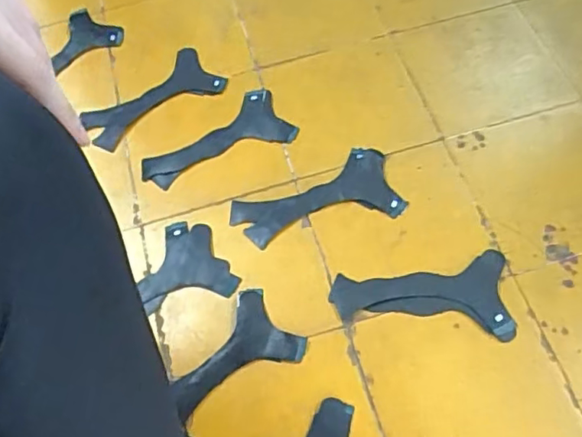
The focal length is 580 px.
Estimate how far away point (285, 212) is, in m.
0.70
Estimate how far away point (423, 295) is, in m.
0.64
